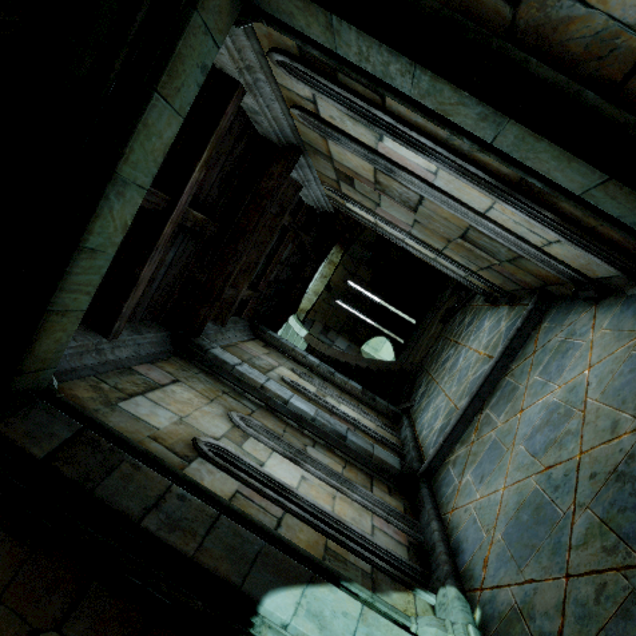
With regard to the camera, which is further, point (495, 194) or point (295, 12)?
point (495, 194)

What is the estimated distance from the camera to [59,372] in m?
3.70

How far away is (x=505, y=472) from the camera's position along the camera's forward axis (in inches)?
156

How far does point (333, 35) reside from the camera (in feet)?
8.65

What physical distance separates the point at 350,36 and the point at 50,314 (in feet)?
8.01

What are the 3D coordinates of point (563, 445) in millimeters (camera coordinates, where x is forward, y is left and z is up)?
(3354, -2011, -1053)

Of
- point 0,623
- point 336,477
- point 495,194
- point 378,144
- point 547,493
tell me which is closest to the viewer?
point 0,623

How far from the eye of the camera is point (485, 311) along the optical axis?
840cm

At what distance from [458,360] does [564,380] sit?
420 centimetres

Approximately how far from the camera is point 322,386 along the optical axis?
27.9 feet

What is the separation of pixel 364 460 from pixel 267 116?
14.5ft

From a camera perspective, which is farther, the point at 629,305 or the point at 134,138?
the point at 629,305

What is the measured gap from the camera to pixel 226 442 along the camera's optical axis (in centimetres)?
420

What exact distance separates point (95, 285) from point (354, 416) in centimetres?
569

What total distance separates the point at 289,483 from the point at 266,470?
29cm

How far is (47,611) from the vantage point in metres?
2.45

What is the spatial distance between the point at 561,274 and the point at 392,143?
7.33 feet

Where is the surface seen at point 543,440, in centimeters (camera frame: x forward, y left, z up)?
(368, -202, -110)

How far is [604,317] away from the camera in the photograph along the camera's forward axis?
13.0ft

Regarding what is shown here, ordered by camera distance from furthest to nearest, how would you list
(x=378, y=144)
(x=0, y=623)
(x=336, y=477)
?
1. (x=336, y=477)
2. (x=378, y=144)
3. (x=0, y=623)

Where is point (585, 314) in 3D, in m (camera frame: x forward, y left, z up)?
(4.36, -2.80, 0.02)

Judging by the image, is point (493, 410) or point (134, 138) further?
point (493, 410)

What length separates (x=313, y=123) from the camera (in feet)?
15.5
